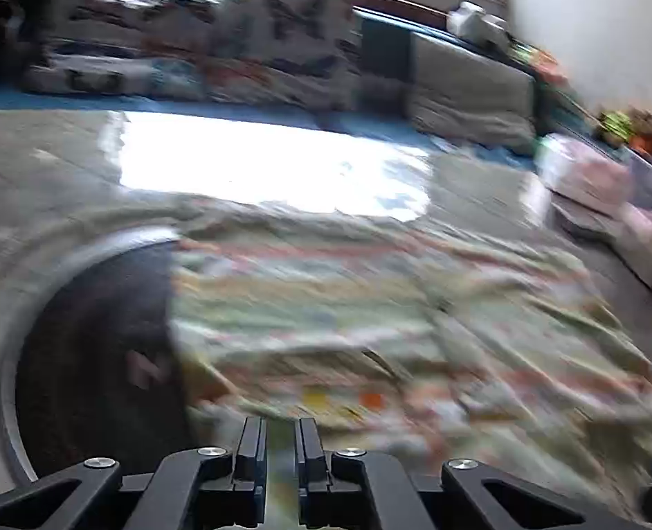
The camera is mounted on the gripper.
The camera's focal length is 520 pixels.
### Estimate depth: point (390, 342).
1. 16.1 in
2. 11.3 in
2

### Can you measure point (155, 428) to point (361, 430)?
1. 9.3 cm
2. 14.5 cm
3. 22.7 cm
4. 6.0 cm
1

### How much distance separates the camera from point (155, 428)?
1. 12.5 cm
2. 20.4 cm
2

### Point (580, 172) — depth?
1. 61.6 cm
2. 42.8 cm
1

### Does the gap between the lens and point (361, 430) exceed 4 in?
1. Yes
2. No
1

